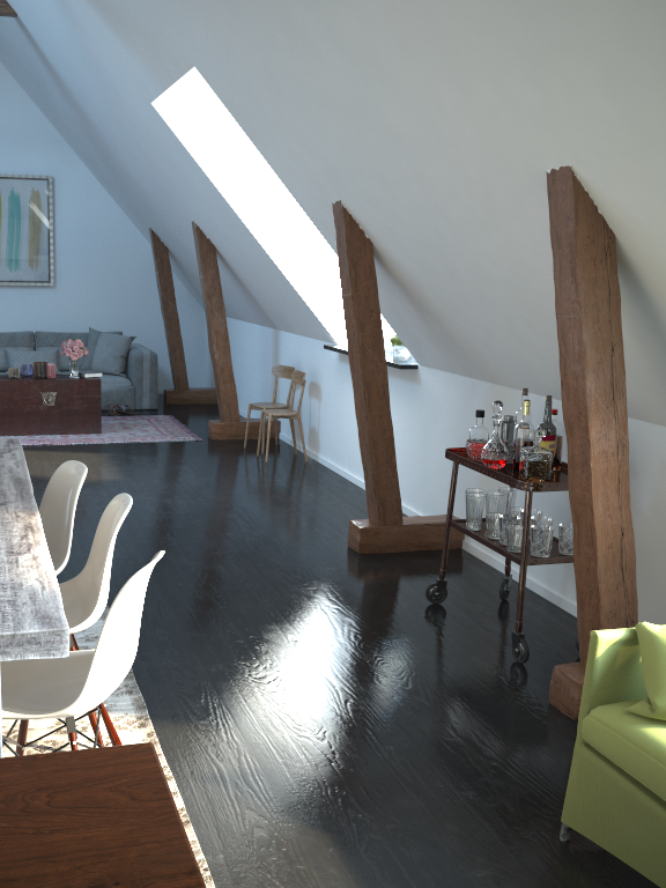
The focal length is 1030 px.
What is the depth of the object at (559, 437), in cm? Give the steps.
Edges: (555, 408), (559, 473)
Real span: about 27.6 cm
Span in the image = sqrt((559 - 555)^2 + (473 - 408)^2) = 65 px
Depth = focal length * real span / span in the image = 1030 * 27.6 / 65 = 437.4 cm
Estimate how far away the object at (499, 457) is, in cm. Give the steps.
Edges: (466, 454), (512, 451)
Real span: about 19.9 cm
Span in the image = sqrt((512 - 466)^2 + (454 - 451)^2) = 46 px
Depth = focal length * real span / span in the image = 1030 * 19.9 / 46 = 445.6 cm
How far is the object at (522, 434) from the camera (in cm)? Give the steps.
Edges: (527, 396), (521, 473)
Real span: about 32.4 cm
Span in the image = sqrt((527 - 521)^2 + (473 - 396)^2) = 77 px
Depth = focal length * real span / span in the image = 1030 * 32.4 / 77 = 433.4 cm
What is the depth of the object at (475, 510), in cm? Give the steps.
Edges: (475, 488), (475, 532)
Real span: about 19.6 cm
Span in the image = 532 - 488 = 44 px
Depth = focal length * real span / span in the image = 1030 * 19.6 / 44 = 458.8 cm
